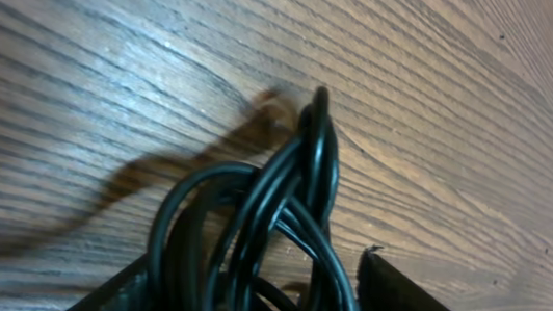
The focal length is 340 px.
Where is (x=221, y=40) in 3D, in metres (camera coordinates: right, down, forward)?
(-0.021, -0.043, 0.125)

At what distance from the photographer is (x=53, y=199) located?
0.10 meters

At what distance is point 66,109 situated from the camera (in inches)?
3.91

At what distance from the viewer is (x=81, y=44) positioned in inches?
3.90

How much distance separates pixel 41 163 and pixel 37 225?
19 millimetres

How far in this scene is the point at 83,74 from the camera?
10.1cm

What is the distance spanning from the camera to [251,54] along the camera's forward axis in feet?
0.44

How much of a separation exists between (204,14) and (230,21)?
1.1 cm

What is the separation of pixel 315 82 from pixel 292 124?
0.02m

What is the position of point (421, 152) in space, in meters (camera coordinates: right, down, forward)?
(0.091, -0.002, 0.214)

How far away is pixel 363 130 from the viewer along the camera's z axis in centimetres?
17.9

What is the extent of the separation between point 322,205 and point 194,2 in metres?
0.08

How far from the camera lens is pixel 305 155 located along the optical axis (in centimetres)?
11.1

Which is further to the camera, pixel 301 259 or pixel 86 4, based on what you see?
pixel 301 259

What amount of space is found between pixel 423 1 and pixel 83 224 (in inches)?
7.95

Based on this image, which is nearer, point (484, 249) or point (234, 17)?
point (234, 17)

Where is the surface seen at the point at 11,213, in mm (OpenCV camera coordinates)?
(-77, 17, 96)

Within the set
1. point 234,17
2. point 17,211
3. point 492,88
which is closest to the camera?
point 17,211

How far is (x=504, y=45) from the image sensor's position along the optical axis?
259 mm

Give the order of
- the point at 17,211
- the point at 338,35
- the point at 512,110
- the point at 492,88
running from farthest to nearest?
the point at 512,110
the point at 492,88
the point at 338,35
the point at 17,211

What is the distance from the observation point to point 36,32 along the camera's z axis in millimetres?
92

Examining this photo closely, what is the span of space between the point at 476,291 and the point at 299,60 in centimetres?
27.3

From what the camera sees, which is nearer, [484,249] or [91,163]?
[91,163]
